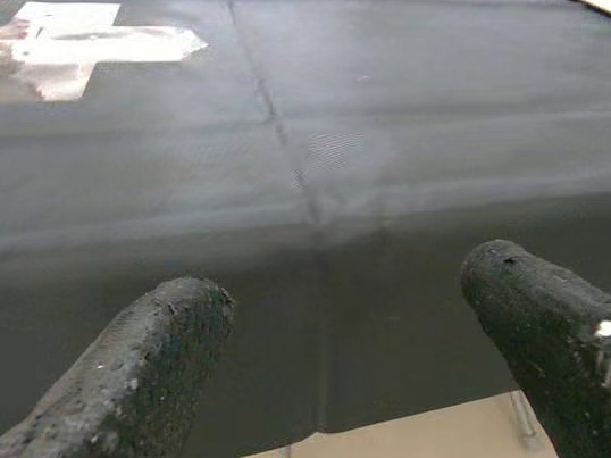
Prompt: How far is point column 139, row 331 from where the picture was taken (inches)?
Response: 2.8 inches

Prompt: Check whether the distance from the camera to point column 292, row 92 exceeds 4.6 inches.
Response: yes

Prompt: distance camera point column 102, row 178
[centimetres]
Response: 16.8 centimetres

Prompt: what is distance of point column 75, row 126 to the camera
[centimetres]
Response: 19.6 centimetres

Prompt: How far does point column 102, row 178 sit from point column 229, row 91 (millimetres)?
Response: 87 millimetres

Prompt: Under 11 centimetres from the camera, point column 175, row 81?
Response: no

